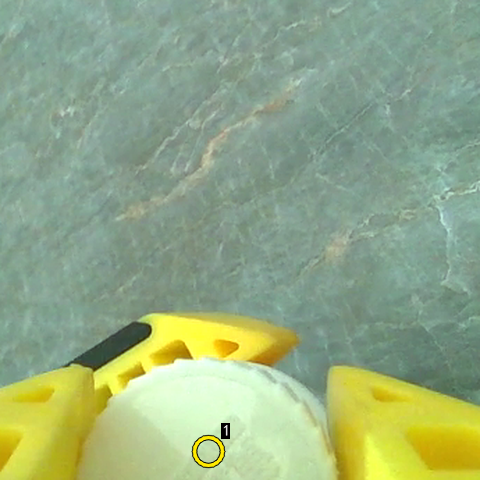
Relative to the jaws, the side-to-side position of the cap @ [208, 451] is 0.001 meters left.
